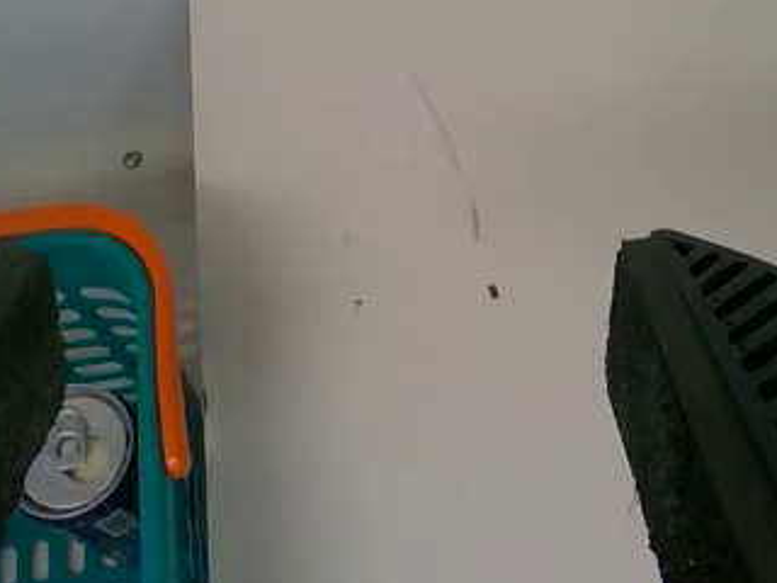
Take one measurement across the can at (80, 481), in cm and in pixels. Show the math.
True size ≈ 5.8 cm
Edge pixels: (80, 387), (80, 538)
Size in pixels = 538 - 387 = 151 px
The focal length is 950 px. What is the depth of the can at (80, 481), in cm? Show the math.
Distance = focal length × true size / size in pixels = 950 × 5.8 / 151 = 36.5 cm
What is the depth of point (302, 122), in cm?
46.0
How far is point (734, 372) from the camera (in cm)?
9.1
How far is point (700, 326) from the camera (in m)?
0.099
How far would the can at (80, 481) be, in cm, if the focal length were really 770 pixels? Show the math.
Distance = focal length × true size / size in pixels = 770 × 5.8 / 151 = 29.6 cm
